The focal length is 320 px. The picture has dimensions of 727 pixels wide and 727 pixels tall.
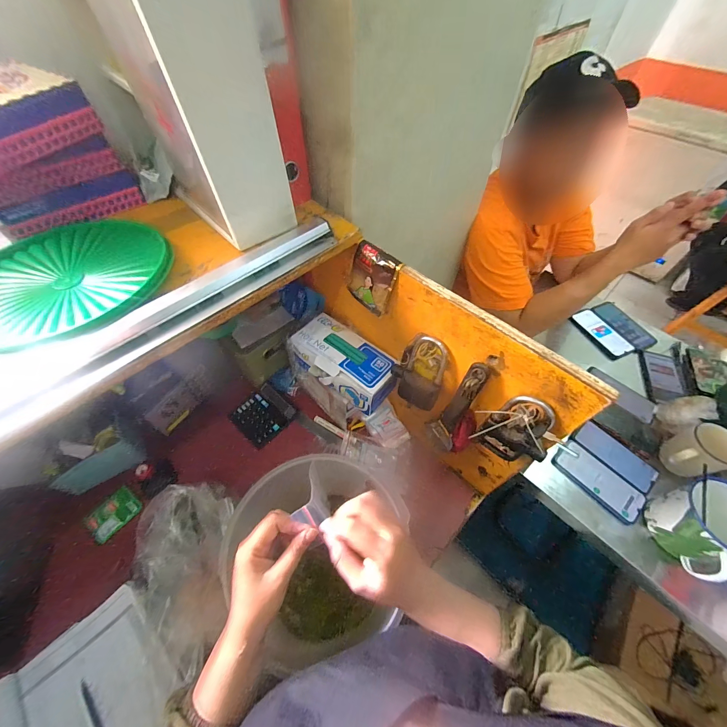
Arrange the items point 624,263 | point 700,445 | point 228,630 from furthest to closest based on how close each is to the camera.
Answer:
point 624,263 > point 700,445 > point 228,630

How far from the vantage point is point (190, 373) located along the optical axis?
0.69 m

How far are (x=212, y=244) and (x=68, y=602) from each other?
0.79 meters

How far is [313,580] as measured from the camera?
53.9 centimetres

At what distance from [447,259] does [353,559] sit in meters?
0.73

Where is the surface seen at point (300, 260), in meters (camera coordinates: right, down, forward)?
(-0.091, -0.149, 0.462)

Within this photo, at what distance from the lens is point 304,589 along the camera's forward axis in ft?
1.73

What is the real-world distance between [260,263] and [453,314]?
27.4 centimetres

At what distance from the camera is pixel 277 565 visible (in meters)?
0.36

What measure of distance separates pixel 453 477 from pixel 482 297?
48.5 centimetres

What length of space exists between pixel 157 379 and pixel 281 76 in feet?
1.81

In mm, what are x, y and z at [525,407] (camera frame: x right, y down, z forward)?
(214, 58, 421)

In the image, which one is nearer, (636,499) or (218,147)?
(218,147)

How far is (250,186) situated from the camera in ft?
1.35

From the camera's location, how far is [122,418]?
620 mm

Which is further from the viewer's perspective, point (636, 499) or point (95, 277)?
point (636, 499)

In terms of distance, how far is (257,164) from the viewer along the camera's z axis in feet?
1.31

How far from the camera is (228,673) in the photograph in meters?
0.32

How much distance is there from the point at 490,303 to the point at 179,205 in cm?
73.8

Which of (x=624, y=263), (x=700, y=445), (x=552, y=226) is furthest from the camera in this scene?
(x=552, y=226)

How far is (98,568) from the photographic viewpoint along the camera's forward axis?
68.4 centimetres

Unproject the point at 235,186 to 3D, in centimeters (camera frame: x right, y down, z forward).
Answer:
(-16.0, -22.2, 40.0)

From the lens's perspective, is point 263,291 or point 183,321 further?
point 263,291
